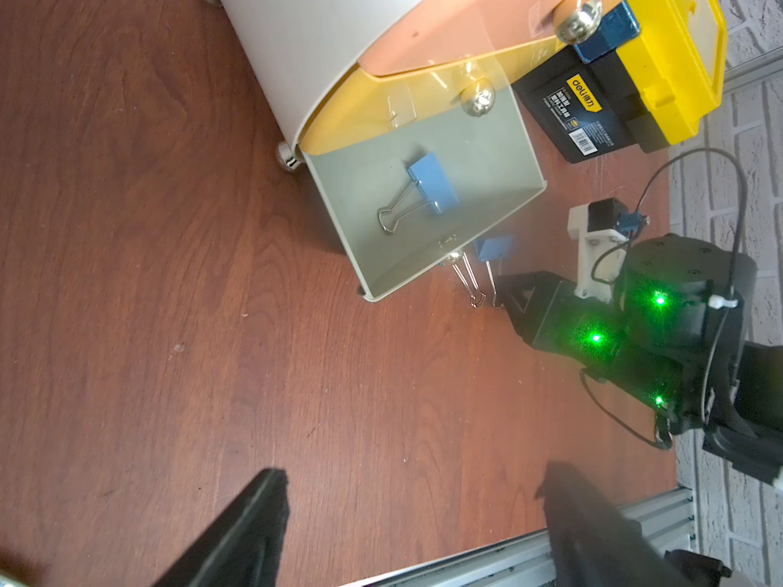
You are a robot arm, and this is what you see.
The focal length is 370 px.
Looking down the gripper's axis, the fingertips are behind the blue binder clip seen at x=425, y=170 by 28 cm.
